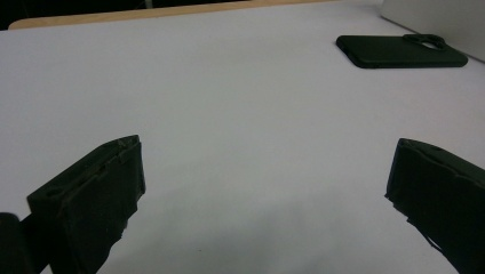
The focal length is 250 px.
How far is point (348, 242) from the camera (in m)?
0.152
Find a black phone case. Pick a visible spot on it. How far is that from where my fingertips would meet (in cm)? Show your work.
Where the fingertips would meet: pixel (263, 153), depth ≈ 11.4 cm
Black phone case: pixel (399, 51), depth ≈ 32.9 cm
Forward = object depth - fingertip depth = 32.9 - 11.4 = 21.5 cm
Right of the fingertips ≈ 20.0 cm
Down from the fingertips ≈ -12.2 cm
Total distance = √(forward² + right² + down²) = √(21.5² + 20.0² + (-12.2)²) = 31.8 cm
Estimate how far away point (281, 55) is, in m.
0.316
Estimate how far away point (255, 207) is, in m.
0.164
